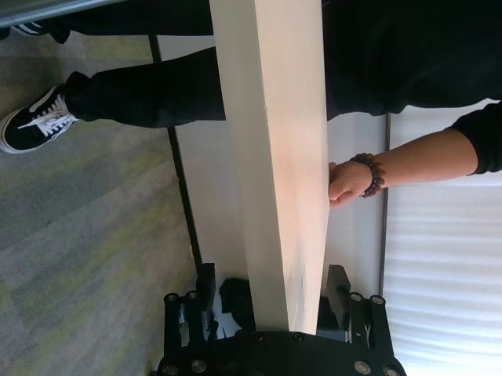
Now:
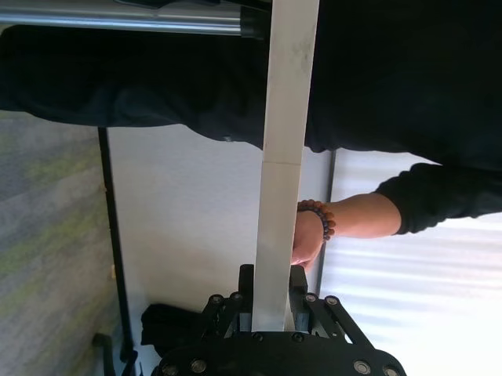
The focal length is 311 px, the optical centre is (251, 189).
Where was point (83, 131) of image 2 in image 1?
[156, 130]
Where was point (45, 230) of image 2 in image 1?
[137, 217]
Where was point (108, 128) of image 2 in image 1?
[175, 125]
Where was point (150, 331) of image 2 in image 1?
[229, 302]
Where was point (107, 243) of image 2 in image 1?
[183, 226]
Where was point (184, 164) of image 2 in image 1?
hidden
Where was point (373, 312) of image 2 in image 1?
[442, 277]
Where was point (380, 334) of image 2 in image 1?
[450, 298]
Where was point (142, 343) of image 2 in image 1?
[223, 311]
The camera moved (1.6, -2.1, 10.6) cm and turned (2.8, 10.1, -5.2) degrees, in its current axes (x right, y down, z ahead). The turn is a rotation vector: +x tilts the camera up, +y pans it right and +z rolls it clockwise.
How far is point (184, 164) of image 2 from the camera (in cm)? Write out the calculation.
Match in image 1: hidden, so can't triangulate
Depth ≈ 133.5 cm
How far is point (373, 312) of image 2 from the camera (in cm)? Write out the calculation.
Match in image 1: (442, 277)
Lens distortion: small
Without the rotation = (442, 277) rotated by (-2.8, -10.1, 5.2) degrees = (367, 299)
Parallax in y = 299 - 312 = -13 px
Pixels from centre = 299 - 189 = 110 px
Depth = (focal length * move down - pixels from centre * move ahead) / parallax = (311 * (-2.1) - 110 * 10.6) / (-13) = (-653.1 - 1166) / (-13) = -1819.1 / (-13) = 139.9 cm
